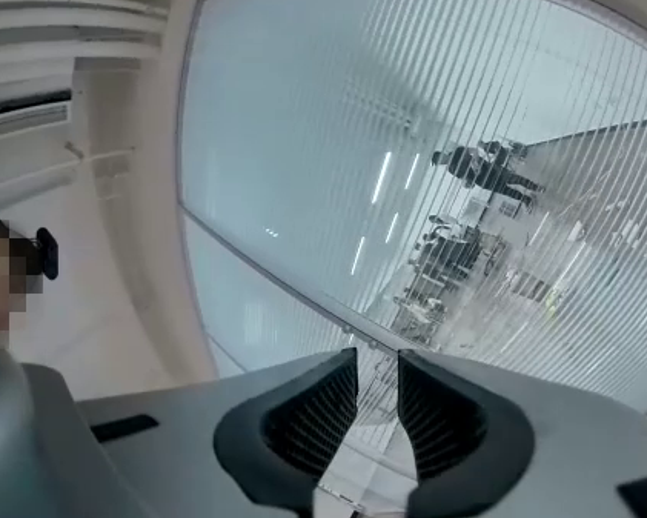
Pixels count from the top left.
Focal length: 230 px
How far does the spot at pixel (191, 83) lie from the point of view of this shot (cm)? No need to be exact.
76 cm
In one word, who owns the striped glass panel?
Unknown
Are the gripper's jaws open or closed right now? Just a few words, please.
Open, with a gap
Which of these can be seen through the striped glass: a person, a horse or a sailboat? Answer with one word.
Person
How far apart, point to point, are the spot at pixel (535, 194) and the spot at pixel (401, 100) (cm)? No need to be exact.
32 cm
